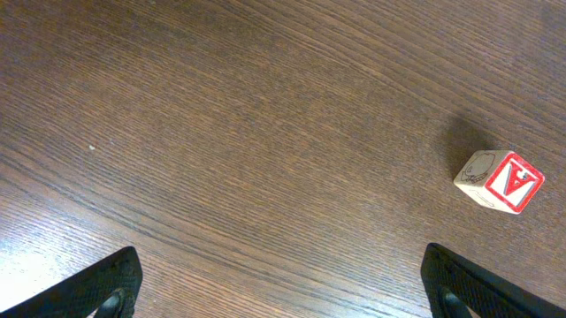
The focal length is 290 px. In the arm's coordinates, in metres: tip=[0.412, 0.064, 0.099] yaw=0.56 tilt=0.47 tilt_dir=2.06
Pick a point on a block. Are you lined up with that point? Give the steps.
Block: at (498, 177)
Where the gripper would land: (276, 209)
Error right in the image ≈ 0.137 m
Error up in the image ≈ 0.025 m
Image right, in the arm's axes = (cos(yaw), sin(yaw)) = (cos(0.56), sin(0.56)) = (0.847, 0.531)
Image up, in the arm's axes = (-sin(yaw), cos(yaw)) = (-0.531, 0.847)
Move = error right · image right + error up · image up = 0.137 · (0.847, 0.531) + 0.025 · (-0.531, 0.847) = (0.103, 0.094) m
Goal = tip + move = (0.412, 0.064) + (0.103, 0.094) = (0.515, 0.158) m
Length of the move = √(0.103² + 0.094²) = 0.139 m
Lined up (within 0.02 m)? 0.139 ≥ 0.02, so no
